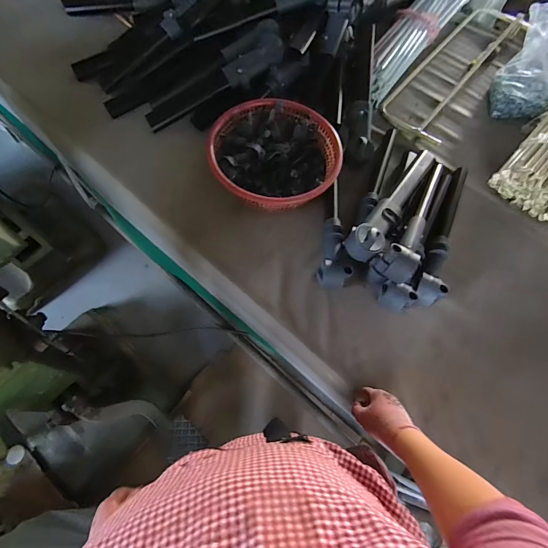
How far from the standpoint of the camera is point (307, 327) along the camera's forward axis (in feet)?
2.306

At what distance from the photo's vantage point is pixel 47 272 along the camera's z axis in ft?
4.673

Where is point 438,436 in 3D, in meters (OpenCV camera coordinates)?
(0.311, 0.311, 0.639)

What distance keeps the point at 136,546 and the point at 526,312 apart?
866mm

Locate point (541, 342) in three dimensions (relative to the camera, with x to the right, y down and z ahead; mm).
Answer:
(570, 149, 743)

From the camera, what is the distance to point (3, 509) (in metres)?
1.064

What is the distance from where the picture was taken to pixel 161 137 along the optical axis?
90.0 cm

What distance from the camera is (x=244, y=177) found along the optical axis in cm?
80.3

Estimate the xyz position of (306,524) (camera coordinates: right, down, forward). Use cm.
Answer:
(2.1, 16.3, 21.0)

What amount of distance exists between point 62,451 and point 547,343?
1.496 metres

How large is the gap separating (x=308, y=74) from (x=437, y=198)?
0.464 metres

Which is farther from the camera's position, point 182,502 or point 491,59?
point 491,59

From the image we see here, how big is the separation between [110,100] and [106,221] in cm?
69.2

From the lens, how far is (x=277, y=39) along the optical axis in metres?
0.877

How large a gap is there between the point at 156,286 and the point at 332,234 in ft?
3.489

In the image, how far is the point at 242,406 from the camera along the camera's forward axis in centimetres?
131.3

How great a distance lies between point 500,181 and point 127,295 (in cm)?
145.3

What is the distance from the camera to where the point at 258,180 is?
0.807m

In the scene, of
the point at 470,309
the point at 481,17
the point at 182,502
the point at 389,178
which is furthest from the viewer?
the point at 481,17

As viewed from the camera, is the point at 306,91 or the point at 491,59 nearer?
the point at 306,91

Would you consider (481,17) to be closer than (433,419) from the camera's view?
No

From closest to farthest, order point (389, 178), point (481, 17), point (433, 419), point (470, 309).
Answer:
point (433, 419)
point (470, 309)
point (389, 178)
point (481, 17)

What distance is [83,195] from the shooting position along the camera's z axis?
1.386m
